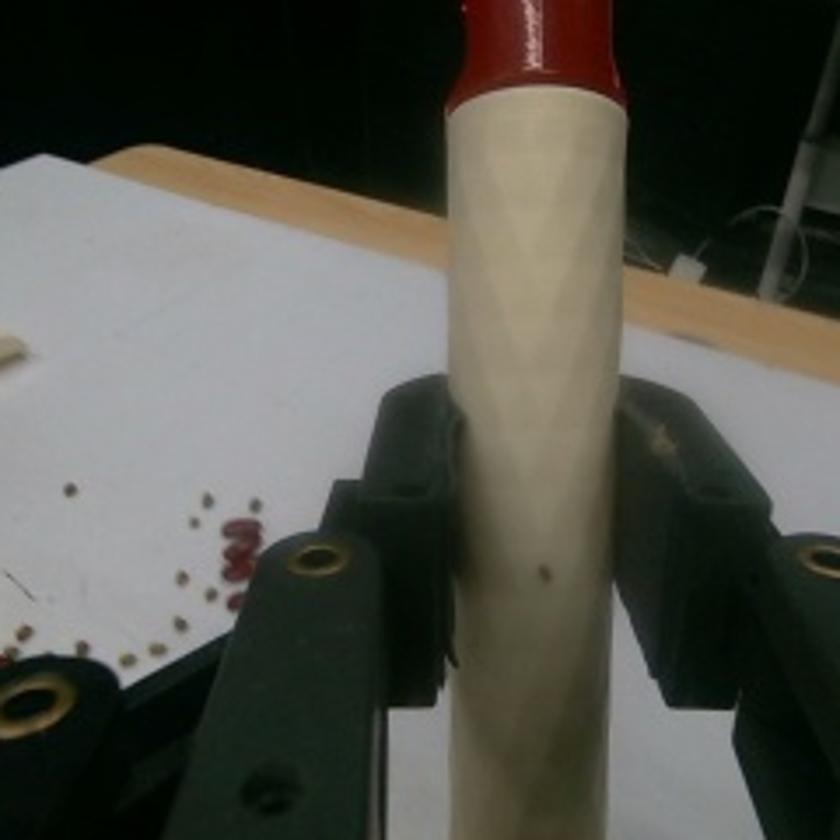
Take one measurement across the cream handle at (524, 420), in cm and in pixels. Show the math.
Real span ≈ 1.8 cm
Endpoints: (467, 420), (610, 420)
Span in the image = 610 - 467 = 143 px
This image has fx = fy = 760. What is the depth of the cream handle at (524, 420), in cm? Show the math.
Distance = focal length × real span / span in the image = 760 × 1.8 / 143 = 9.6 cm
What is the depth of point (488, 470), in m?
0.09
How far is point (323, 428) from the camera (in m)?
0.36
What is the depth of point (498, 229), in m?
0.09
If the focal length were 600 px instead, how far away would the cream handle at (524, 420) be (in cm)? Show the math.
Distance = focal length × real span / span in the image = 600 × 1.8 / 143 = 7.6 cm
